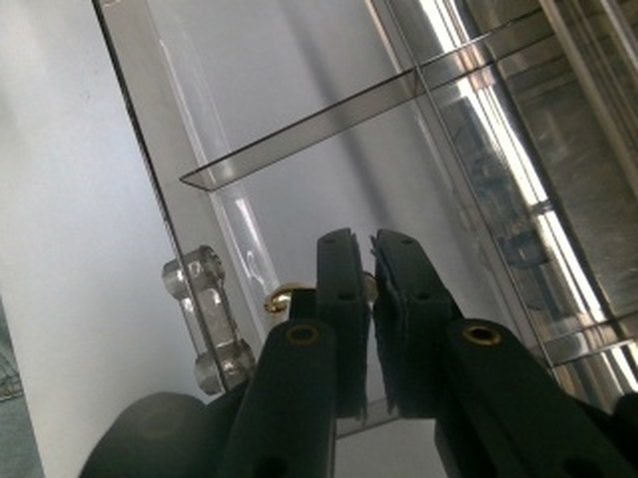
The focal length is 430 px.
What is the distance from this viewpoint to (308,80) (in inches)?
7.60

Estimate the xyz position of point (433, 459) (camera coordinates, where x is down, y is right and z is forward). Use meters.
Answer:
(0.088, 0.046, 0.171)

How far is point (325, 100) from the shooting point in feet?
0.626

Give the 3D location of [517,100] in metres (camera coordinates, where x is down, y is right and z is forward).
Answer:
(-0.055, 0.079, 0.171)

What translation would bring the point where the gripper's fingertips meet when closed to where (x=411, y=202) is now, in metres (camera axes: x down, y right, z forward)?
(-0.022, 0.028, 0.069)

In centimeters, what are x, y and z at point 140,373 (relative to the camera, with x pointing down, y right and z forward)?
(6.0, -8.0, 19.5)

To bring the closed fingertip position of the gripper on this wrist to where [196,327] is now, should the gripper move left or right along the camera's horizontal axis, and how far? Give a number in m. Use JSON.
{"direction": "left", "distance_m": 0.041}

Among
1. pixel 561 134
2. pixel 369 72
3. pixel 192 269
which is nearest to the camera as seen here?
pixel 192 269

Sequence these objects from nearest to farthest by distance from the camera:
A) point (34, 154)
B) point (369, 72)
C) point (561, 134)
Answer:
point (561, 134), point (369, 72), point (34, 154)

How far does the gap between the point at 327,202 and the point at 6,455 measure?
27.1cm

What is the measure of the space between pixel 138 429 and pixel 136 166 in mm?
172

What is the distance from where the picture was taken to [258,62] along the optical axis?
0.649 ft

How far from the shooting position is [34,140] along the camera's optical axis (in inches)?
8.42

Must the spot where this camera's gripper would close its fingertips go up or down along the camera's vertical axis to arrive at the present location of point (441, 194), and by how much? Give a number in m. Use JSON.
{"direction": "up", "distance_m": 0.025}

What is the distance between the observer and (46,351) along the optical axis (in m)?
0.204

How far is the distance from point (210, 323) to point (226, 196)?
9.7 cm

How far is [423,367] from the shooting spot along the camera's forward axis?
0.076 metres

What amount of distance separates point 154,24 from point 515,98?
0.168 meters

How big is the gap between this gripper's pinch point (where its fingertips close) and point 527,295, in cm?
9.1

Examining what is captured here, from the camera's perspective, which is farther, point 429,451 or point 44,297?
point 44,297

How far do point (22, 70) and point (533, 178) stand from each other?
0.806 feet

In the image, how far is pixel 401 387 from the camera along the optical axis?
0.078 m

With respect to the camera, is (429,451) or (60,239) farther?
(60,239)

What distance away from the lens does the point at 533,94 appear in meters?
0.170

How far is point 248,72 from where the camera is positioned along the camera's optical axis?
0.650 feet

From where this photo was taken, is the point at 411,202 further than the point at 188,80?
No

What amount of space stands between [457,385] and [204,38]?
7.70 inches
